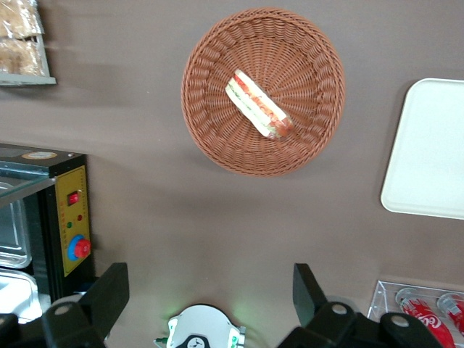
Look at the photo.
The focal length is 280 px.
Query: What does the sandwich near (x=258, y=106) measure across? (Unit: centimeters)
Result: About 4.8 cm across.
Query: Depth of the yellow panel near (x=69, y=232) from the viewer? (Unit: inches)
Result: 23.8 in from the camera.
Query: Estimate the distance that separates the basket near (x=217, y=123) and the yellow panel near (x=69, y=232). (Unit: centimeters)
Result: They're about 39.7 cm apart.
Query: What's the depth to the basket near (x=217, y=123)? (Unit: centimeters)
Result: The camera is 57.0 cm from the basket near (x=217, y=123).
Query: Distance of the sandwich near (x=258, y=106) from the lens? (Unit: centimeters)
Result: Depth: 46.8 cm.
